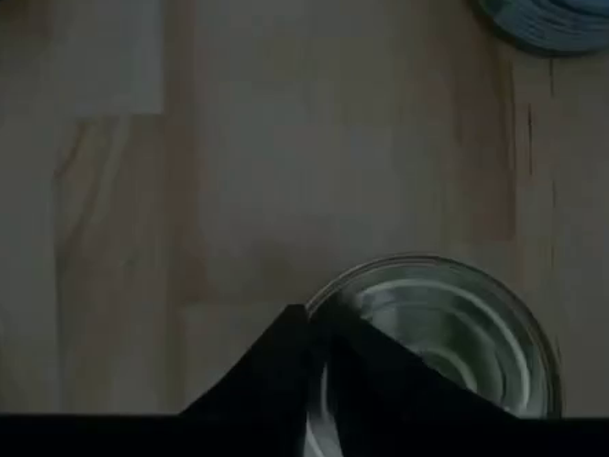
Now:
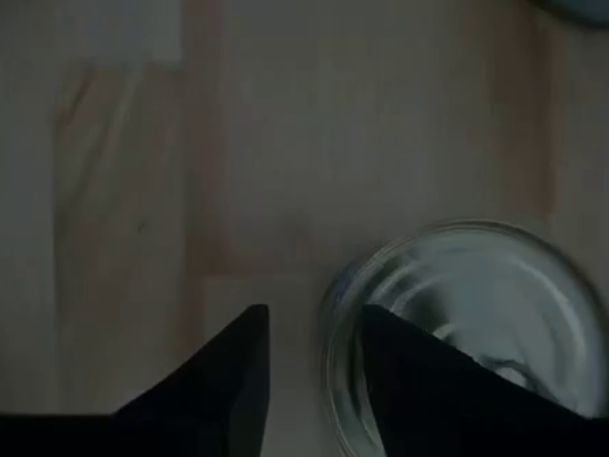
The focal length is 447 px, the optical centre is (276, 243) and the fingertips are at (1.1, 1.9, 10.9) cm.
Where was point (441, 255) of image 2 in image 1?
[391, 284]
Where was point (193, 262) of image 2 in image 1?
[176, 293]
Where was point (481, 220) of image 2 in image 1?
[427, 255]
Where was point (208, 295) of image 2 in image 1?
[189, 323]
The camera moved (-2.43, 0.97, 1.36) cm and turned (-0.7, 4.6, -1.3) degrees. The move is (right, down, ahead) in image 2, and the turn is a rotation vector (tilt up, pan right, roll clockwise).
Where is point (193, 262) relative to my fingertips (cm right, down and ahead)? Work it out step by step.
Match in image 1: (176, 293)
Lens distortion: small
Without the rotation = (176, 293) rotated by (0.7, -4.6, 1.3) degrees = (137, 286)
Parallax in x = 137 − 193 = -56 px
Pixels from centre = 137 − 276 = -139 px
Depth = (focal length × move right − pixels from centre × move ahead) / parallax = (447 × (-2.43) − (-139) × 1.36) / (-56) = (-1086.21 − (-189.04)) / (-56) = -897.17 / (-56) = 16.0 cm
Right of the camera = (x − centre x) × depth / focal length = (193 − 276) × 16.0 / 447 = -3.0 cm
Down from the camera = (y − centre y) × depth / focal length = (262 − 243) × 16.0 / 447 = 0.7 cm
From the fingertips = (right, down, depth) − fingertips = (-3.0, 0.7, 16.0) − (1.1, 1.9, 10.9) = (-4.1, -1.2, 5.1) cm
If I closed now, would that point be between the fingertips? no
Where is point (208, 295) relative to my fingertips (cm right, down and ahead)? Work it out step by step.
Match in image 1: (189, 323)
Lens distortion: small
Without the rotation = (189, 323) rotated by (0.7, -4.6, 1.3) degrees = (150, 316)
Parallax in x = 150 − 208 = -58 px
Pixels from centre = 150 − 276 = -126 px
Depth = (focal length × move right − pixels from centre × move ahead) / parallax = (447 × (-2.43) − (-126) × 1.36) / (-58) = (-1086.21 − (-171.36)) / (-58) = -914.85 / (-58) = 15.8 cm
Right of the camera = (x − centre x) × depth / focal length = (208 − 276) × 15.8 / 447 = -2.4 cm
Down from the camera = (y − centre y) × depth / focal length = (295 − 243) × 15.8 / 447 = 1.8 cm
From the fingertips = (right, down, depth) − fingertips = (-2.4, 1.8, 15.8) − (1.1, 1.9, 10.9) = (-3.5, -0.1, 4.9) cm
If I closed now, would that point be between the fingertips? no
